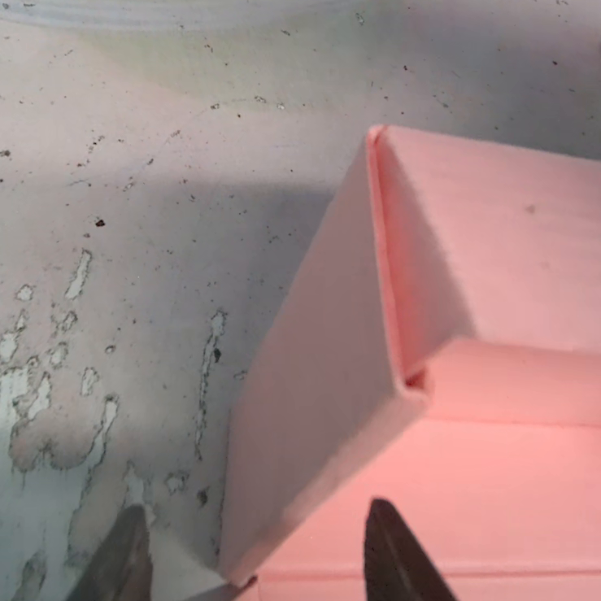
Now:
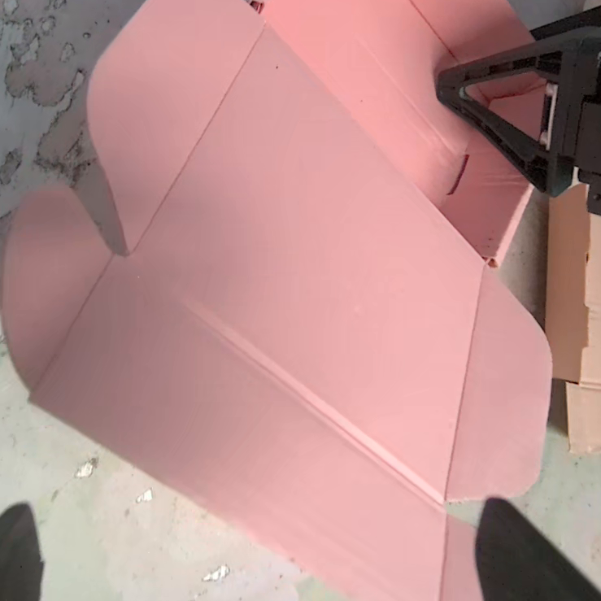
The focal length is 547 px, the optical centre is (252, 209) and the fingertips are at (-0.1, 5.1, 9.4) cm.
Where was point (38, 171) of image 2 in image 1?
[73, 577]
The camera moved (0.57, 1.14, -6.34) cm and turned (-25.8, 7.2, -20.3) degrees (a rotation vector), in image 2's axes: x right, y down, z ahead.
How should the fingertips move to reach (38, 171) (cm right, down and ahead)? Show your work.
Same point in image 1: (73, 577)
Lens distortion: small
Corrected for the turn = (73, 577) rotated by (25.8, -7.2, 20.3) degrees = (-41, 218)
Disparity in x = -41 − 38 = -79 px
Pixels from centre = -41 − 252 = -293 px
Depth = (focal length × move right − pixels from centre × move ahead) ÷ disparity = (547 × 0.57 − (-293) × (-6.34)) ÷ (-79) = (311.79 − 1857.62) ÷ (-79) = -1545.83 ÷ (-79) = 19.6 cm
Right of the camera = (x − centre x) × depth ÷ focal length = (38 − 252) × 19.6 ÷ 547 = -7.7 cm
Down from the camera = (y − centre y) × depth ÷ focal length = (171 − 209) × 19.6 ÷ 547 = -1.4 cm
From the fingertips = (right, down, depth) − fingertips = (-7.7, -1.4, 19.6) − (-0.1, 5.1, 9.4) = (-7.6, -6.5, 10.2) cm
Between the fingers? no
